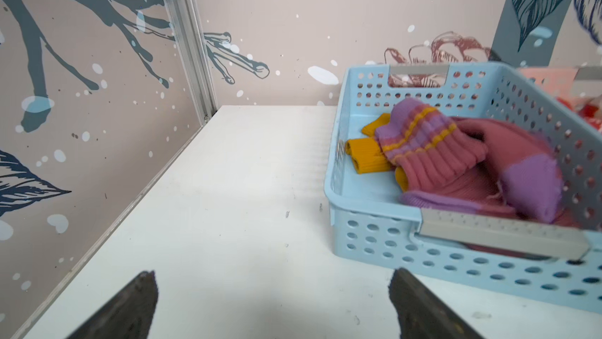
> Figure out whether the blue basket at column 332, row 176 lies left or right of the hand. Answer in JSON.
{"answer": "right"}
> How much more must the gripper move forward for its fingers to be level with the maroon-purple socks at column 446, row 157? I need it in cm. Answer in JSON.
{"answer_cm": 13}
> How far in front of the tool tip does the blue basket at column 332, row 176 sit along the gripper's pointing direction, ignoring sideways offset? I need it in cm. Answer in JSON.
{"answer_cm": 10}
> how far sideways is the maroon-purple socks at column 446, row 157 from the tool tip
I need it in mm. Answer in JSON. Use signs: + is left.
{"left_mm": -166}
